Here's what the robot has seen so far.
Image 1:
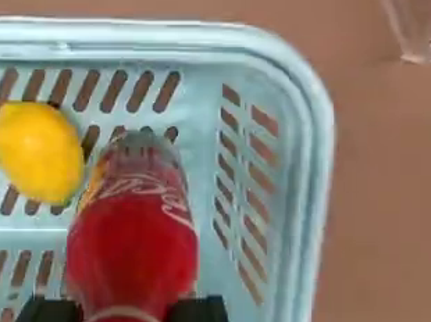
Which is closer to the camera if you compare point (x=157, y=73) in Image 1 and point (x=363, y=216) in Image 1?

Point (x=157, y=73) in Image 1

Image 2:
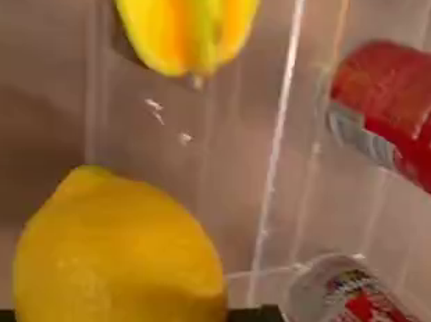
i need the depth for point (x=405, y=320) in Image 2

~25.8 centimetres

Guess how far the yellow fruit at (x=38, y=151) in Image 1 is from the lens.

~38.4 centimetres

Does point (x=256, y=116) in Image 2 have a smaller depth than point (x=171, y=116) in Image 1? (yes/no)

Yes

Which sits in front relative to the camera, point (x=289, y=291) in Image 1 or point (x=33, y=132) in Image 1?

Point (x=289, y=291) in Image 1

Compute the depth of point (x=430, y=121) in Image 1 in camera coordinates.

~48.9 centimetres

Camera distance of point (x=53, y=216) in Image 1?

~46.2 centimetres

